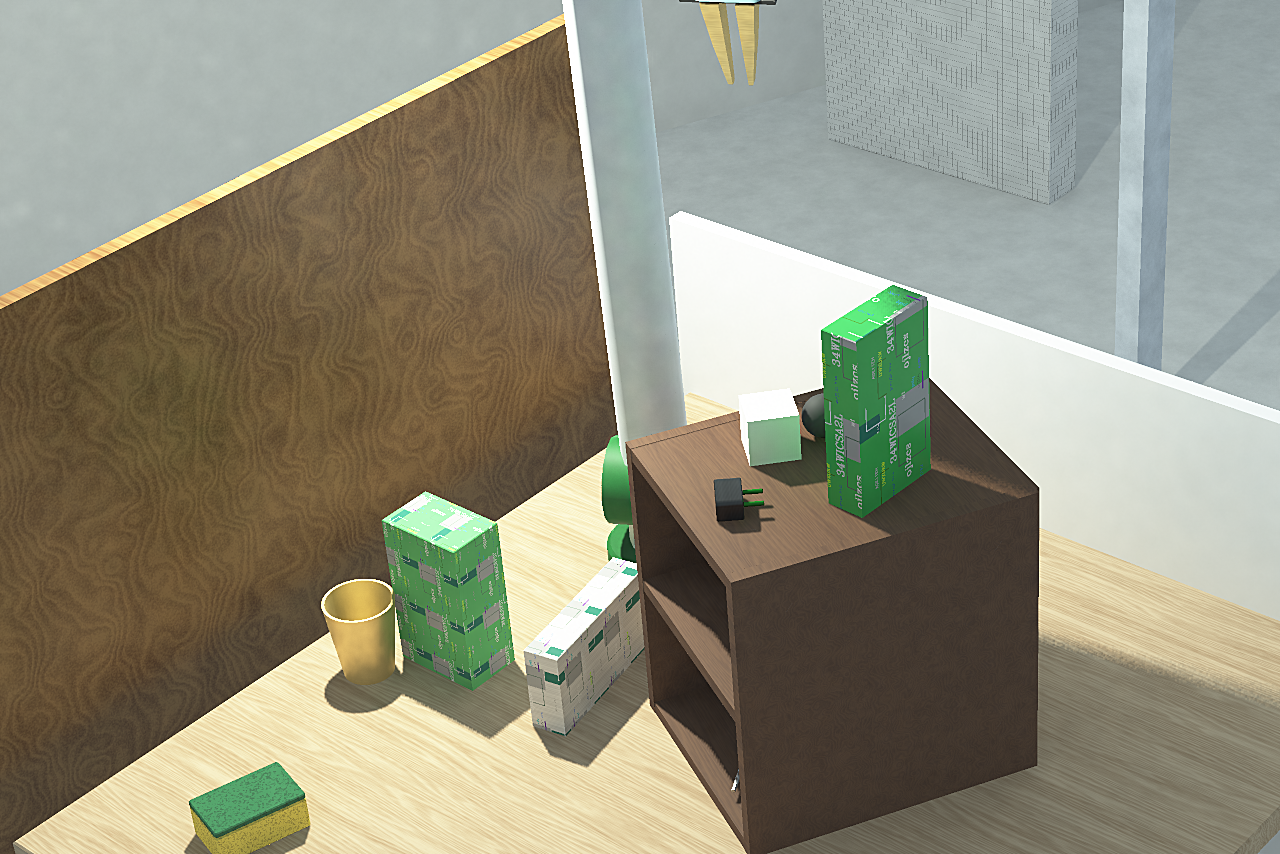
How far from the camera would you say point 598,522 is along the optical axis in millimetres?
2745

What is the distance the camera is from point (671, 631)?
7.931 ft

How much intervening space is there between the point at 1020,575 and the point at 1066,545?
0.430 meters

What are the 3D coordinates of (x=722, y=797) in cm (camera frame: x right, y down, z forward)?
(7.6, 34.0, 232.5)

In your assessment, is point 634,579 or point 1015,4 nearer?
point 634,579

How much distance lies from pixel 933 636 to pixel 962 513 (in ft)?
0.405

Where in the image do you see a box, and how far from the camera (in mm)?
(585, 648), 2434 mm

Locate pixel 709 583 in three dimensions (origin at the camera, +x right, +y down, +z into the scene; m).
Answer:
(0.065, 0.146, 2.362)

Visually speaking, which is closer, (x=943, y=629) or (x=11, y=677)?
(x=943, y=629)

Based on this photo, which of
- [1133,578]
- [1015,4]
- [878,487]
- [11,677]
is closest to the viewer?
[878,487]

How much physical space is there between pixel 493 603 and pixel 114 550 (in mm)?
370

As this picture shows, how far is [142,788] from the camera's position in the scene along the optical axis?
2.420 meters

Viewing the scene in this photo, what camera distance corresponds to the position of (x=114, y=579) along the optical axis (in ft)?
8.082

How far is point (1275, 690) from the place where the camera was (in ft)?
7.925

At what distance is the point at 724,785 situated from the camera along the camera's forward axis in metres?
2.339

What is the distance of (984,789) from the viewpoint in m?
2.326

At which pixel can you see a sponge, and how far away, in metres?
[250, 811], 2.318 metres

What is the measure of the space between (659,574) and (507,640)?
22.4 cm

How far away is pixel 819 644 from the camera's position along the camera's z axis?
2.179 m
